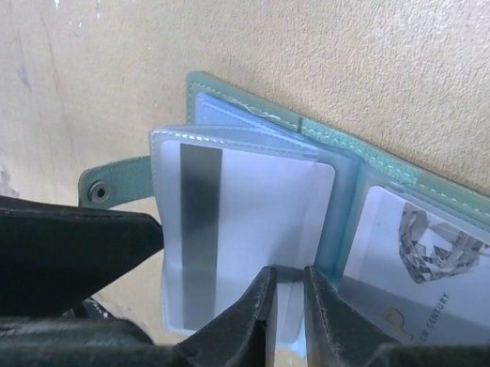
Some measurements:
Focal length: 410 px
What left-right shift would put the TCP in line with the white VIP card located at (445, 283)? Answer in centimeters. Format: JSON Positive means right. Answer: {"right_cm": 4.5}
